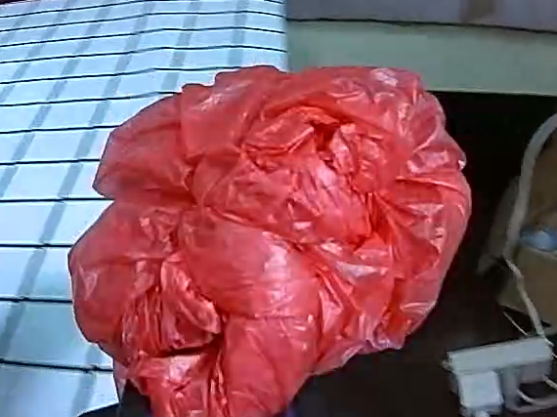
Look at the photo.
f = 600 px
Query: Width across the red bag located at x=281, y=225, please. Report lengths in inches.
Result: 3.0 in wide.
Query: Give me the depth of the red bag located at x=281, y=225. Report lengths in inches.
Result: About 3.8 in from the camera.
